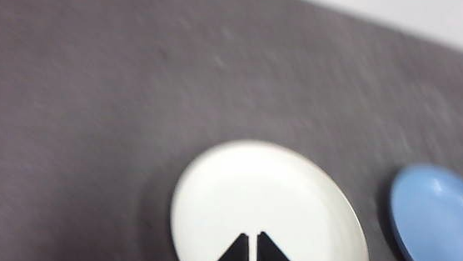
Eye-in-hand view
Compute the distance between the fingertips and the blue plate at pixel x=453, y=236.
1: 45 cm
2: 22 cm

1: 45 cm

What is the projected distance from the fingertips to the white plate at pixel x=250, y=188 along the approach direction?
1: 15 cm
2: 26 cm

2: 26 cm

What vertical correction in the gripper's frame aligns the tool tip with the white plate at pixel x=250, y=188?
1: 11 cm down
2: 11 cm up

1: 11 cm down

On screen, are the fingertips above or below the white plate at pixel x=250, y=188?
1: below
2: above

1: below

